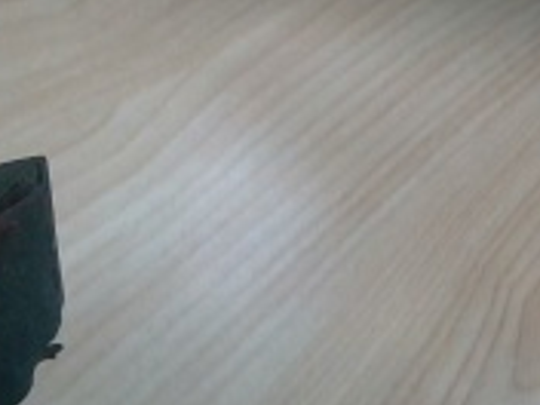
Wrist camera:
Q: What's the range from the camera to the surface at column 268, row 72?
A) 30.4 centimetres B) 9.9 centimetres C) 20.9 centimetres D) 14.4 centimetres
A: C)
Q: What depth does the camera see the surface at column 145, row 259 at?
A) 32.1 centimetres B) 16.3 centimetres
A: B)
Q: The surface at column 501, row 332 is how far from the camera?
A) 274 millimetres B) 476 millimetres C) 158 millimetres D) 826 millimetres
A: C)
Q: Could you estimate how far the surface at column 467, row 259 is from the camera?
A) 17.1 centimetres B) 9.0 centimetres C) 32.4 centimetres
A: A)
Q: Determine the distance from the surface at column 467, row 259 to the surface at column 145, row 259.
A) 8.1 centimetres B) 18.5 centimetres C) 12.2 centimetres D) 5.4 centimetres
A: A)
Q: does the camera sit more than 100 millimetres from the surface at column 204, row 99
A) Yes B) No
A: A)
